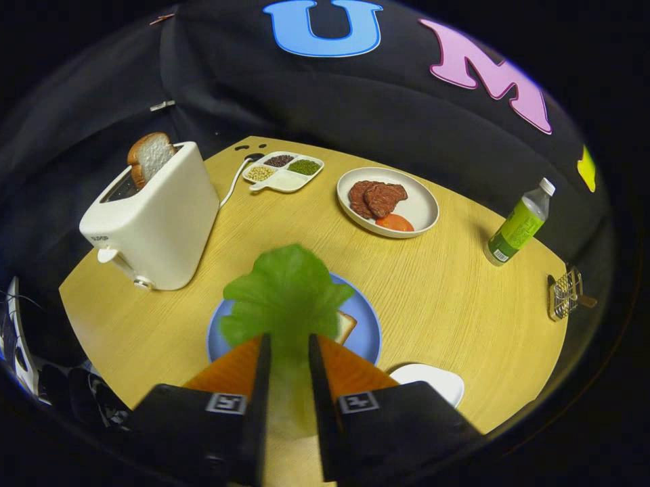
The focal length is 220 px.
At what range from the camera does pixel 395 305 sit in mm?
284

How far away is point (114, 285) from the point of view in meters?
0.259

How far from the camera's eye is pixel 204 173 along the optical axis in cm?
30.7

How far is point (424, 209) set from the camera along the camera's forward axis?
15.88 inches

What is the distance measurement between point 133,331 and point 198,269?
0.166 metres

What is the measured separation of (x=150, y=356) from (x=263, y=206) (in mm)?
353

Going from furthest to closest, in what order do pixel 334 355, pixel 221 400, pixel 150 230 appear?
1. pixel 150 230
2. pixel 334 355
3. pixel 221 400

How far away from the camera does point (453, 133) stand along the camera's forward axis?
40.2 cm

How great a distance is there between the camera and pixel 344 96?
454 mm

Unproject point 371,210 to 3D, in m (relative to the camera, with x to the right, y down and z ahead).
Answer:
(0.081, -0.066, 0.373)

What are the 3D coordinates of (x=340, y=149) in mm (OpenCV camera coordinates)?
(54, -320, 609)

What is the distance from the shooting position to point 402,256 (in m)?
0.341

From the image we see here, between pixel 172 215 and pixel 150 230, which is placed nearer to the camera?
pixel 150 230

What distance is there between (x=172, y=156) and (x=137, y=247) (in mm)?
171

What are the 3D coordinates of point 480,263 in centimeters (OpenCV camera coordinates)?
(28.9, 3.7, 33.5)

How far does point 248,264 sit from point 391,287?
0.694 feet

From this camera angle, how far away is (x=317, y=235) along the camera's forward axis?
1.181 ft

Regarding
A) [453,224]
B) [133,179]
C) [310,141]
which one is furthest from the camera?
[310,141]

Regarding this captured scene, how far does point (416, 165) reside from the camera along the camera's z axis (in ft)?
1.744

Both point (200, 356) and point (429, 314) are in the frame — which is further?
point (429, 314)

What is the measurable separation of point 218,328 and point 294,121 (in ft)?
2.177

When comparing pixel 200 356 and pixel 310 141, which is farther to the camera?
pixel 310 141

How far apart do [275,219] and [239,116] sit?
0.597 metres
